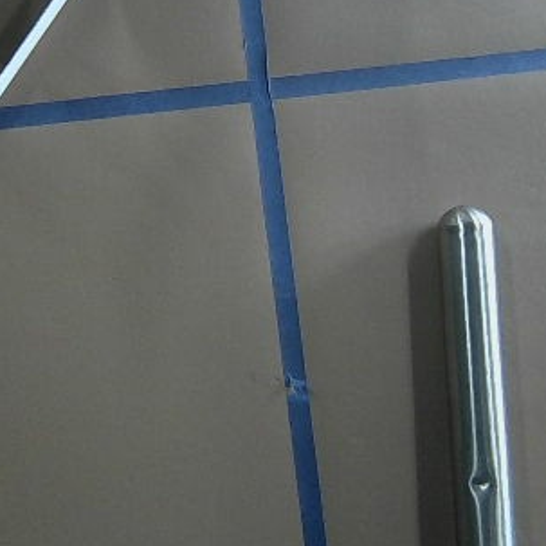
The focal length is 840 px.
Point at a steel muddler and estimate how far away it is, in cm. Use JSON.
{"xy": [480, 442], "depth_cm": 35.8}
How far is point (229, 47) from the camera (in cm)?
37.5
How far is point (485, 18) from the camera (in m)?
0.383
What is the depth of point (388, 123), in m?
0.379
